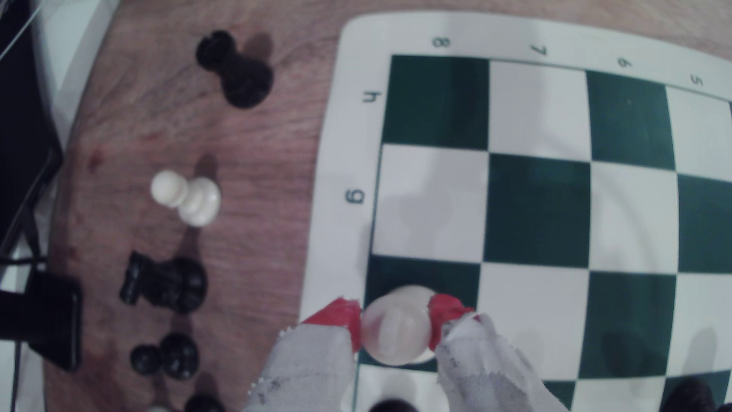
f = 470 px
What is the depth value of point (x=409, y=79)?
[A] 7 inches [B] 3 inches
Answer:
[A]
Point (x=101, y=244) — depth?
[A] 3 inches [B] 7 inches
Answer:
[B]
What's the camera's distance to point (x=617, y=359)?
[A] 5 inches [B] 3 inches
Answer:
[A]
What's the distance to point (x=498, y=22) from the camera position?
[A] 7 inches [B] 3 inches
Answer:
[A]
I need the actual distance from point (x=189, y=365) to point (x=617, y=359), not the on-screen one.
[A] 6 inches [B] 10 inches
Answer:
[A]
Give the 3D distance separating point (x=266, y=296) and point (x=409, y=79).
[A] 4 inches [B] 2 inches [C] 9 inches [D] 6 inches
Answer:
[A]
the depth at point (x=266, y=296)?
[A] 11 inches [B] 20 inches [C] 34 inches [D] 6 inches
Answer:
[D]
